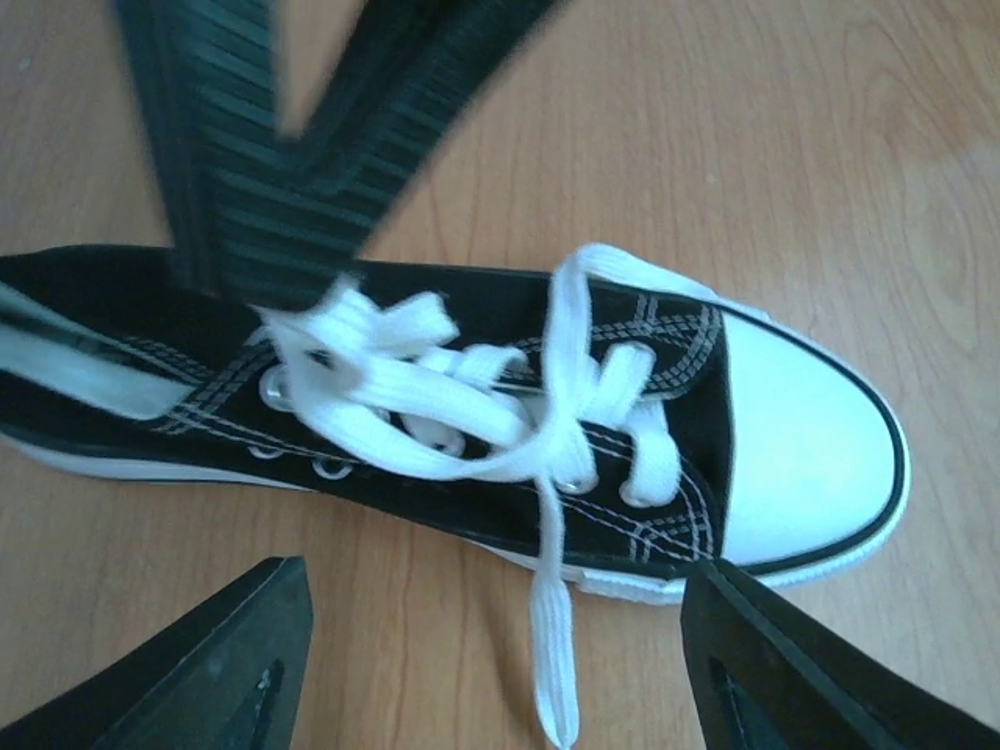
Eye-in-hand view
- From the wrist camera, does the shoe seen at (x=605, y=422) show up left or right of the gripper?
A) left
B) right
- B
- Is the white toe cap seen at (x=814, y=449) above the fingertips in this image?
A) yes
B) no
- A
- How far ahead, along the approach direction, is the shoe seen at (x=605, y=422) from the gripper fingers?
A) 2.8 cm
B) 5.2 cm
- B
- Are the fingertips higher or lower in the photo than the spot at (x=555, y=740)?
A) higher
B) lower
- A
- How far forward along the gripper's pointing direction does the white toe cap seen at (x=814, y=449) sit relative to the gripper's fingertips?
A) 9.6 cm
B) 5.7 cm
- B
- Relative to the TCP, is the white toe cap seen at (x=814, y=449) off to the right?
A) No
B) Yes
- B
